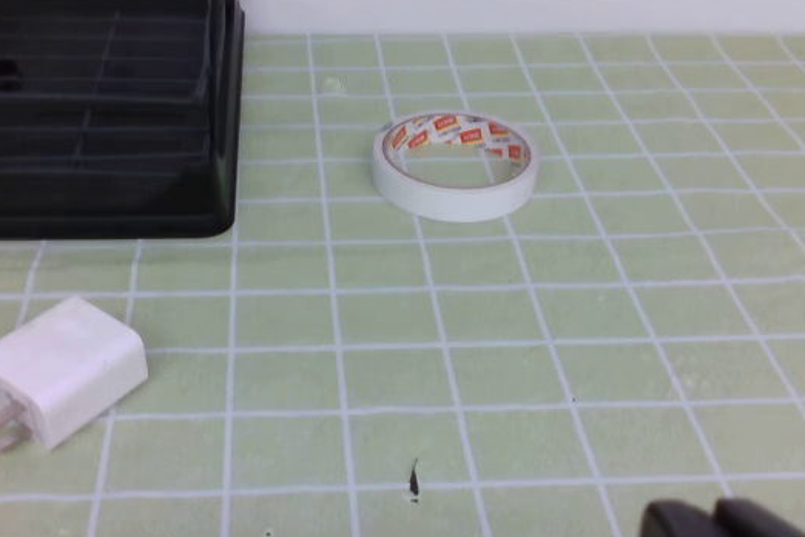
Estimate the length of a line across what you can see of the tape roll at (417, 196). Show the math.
Actual span ≈ 9.0 cm
Edge pixels: (372, 163), (537, 170)
Apparent span = √((537 − 372)² + (170 − 163)²) = 165 px
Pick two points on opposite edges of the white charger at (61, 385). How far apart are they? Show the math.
Actual span ≈ 4.8 cm
Edge pixels: (25, 325), (85, 423)
Apparent span = √((85 − 25)² + (423 − 325)²) = 115 px
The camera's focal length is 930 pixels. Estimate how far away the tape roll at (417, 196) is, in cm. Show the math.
Depth = focal length × actual span / apparent span = 930 × 9.0 / 165 = 50.7 cm
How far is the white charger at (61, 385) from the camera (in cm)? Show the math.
Depth = focal length × actual span / apparent span = 930 × 4.8 / 115 = 38.8 cm
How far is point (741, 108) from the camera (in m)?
0.606
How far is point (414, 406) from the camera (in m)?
0.399
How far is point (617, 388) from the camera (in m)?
0.413
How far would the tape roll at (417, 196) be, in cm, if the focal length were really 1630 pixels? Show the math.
Depth = focal length × actual span / apparent span = 1630 × 9.0 / 165 = 88.9 cm
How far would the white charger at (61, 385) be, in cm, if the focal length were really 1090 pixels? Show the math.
Depth = focal length × actual span / apparent span = 1090 × 4.8 / 115 = 45.5 cm
